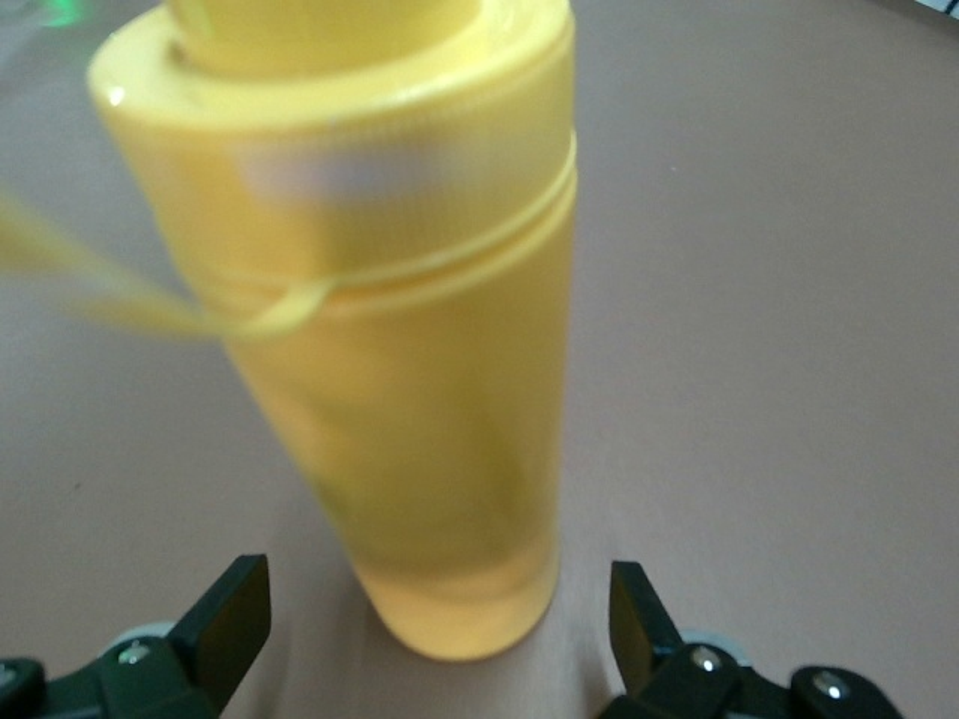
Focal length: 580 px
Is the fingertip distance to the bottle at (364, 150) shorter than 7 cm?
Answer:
no
